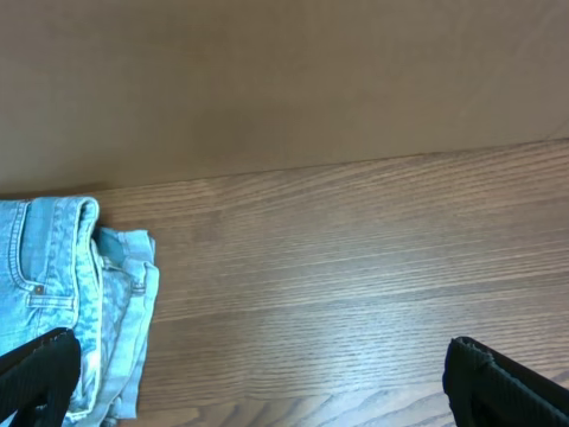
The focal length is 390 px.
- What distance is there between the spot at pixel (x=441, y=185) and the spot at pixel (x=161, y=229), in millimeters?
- ~334 millimeters
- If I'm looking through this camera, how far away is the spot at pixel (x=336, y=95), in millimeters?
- ~336 millimeters
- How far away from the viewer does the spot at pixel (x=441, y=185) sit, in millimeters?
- ~464 millimeters
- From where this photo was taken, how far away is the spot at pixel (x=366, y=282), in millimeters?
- ~420 millimeters
